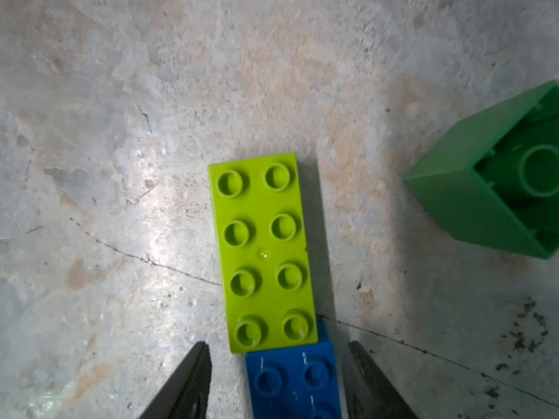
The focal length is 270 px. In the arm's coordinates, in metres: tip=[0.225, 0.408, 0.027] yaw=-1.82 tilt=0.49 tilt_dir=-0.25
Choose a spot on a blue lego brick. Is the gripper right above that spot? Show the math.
Blue lego brick: at (291, 374)
Spot straight below the gripper: (272, 357)
Offset right in the picture ≈ 0.008 m
Offset up in the picture ≈ -0.006 m
Picture right, in the arm's axes = (cos(yaw), sin(yaw)) = (cos(-1.82), sin(-1.82)) = (-0.247, -0.969)
Picture up, in the arm's axes = (-sin(yaw), cos(yaw)) = (0.969, -0.247)
Move = offset right × picture right + offset up × picture up = 0.008 × (-0.247, -0.969) + (-0.006) × (0.969, -0.247) = (-0.008, -0.006) m
Target = tip + move = (0.225, 0.408) + (-0.008, -0.006) = (0.217, 0.402) m
Length of the move = √((-0.008)² + (-0.006)²) = 0.010 m
Lined up (within 0.02 m)? 0.010 < 0.02, so yes
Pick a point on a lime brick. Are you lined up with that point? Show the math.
Lime brick: at (254, 186)
Spot straight below the gripper: (272, 357)
Offset right in the picture ≈ -0.006 m
Offset up in the picture ≈ 0.057 m
Picture right, in the arm's axes = (cos(yaw), sin(yaw)) = (cos(-1.82), sin(-1.82)) = (-0.247, -0.969)
Picture up, in the arm's axes = (-sin(yaw), cos(yaw)) = (0.969, -0.247)
Move = offset right × picture right + offset up × picture up = -0.006 × (-0.247, -0.969) + 0.057 × (0.969, -0.247) = (0.057, -0.008) m
Target = tip + move = (0.225, 0.408) + (0.057, -0.008) = (0.282, 0.400) m
Length of the move = √(0.057² + (-0.008)²) = 0.058 m
Lined up (within 0.02 m)? 0.058 ≥ 0.02, so no
